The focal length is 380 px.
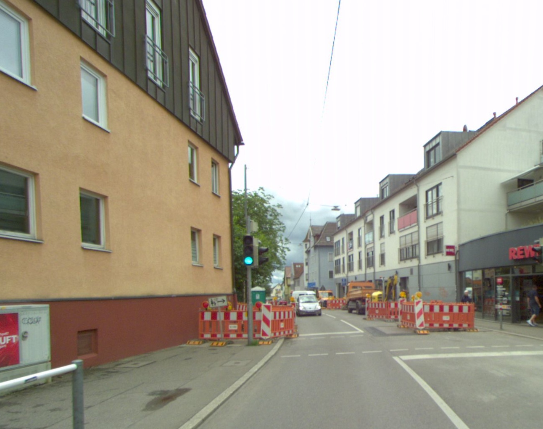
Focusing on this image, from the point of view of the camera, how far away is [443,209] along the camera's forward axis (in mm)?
25213

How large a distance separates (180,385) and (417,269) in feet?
83.0

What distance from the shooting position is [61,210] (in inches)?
348

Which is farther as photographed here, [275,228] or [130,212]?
[275,228]

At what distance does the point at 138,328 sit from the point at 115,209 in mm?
2903

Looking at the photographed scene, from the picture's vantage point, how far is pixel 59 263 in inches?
336

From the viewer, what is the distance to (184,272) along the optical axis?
12736 mm

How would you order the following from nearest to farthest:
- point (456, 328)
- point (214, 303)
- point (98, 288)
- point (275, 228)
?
point (98, 288) → point (214, 303) → point (456, 328) → point (275, 228)

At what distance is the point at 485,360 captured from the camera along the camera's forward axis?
25.6 ft

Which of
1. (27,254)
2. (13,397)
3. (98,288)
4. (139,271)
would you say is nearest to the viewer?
(13,397)

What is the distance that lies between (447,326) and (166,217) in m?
11.6

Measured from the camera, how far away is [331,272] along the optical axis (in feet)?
223

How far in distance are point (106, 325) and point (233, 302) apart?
6.88 m

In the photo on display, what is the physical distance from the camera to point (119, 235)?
10263 mm

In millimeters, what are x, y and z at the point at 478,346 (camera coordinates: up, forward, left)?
(-3809, 9946, -6180)

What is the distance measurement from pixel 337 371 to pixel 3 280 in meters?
6.05

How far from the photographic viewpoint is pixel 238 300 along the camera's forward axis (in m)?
19.0

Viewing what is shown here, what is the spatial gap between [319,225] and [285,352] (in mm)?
64558

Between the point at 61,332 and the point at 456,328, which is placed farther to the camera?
the point at 456,328

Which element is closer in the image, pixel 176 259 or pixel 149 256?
pixel 149 256

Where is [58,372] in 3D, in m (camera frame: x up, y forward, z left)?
(-3.05, 8.04, 3.95)

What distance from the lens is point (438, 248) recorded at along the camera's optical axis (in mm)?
25595

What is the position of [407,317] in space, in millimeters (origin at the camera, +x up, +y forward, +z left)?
(-3997, 14232, -5438)
